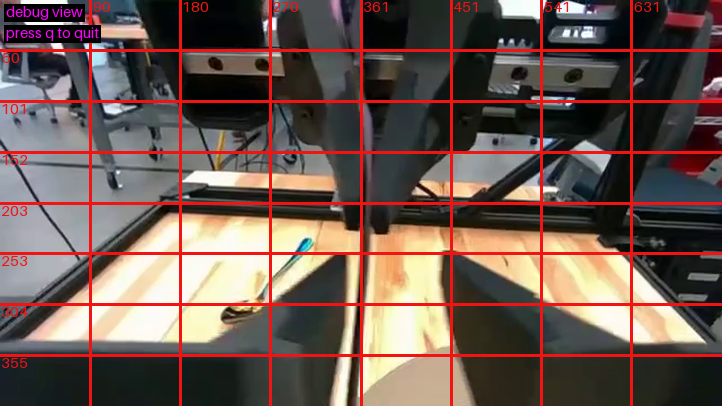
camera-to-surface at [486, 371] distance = 77 mm.
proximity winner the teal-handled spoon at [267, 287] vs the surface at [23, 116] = The teal-handled spoon at [267, 287].
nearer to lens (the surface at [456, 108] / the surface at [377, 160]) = The surface at [377, 160].
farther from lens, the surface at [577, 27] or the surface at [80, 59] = The surface at [80, 59].
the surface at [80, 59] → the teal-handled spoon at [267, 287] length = 2769 mm.
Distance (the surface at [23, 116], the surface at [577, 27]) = 5743 mm.
